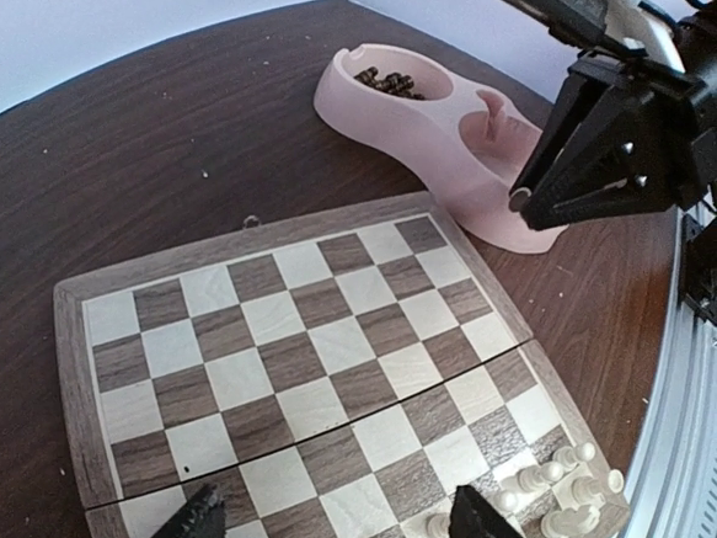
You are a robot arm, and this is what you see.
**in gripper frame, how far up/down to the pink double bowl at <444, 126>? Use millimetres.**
up 82 millimetres

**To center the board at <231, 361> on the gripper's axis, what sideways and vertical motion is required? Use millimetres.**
left 58 millimetres and down 37 millimetres

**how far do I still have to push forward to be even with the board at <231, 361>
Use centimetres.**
12.1 centimetres

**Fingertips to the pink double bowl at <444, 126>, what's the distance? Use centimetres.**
32.6 centimetres

